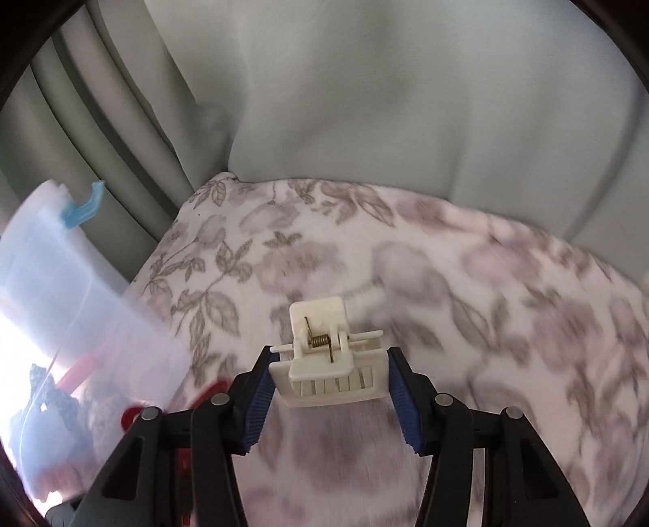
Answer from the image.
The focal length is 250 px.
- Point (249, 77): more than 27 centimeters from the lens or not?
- no
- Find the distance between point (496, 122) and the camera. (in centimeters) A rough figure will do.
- Depth: 10 centimeters.
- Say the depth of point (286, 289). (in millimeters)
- Its depth is about 189 millimeters.
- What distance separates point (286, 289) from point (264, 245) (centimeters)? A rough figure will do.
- Roughly 6 centimeters.
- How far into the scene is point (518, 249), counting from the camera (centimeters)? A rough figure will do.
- Around 16 centimeters.
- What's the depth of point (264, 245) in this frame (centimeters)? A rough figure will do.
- It's 22 centimeters away.
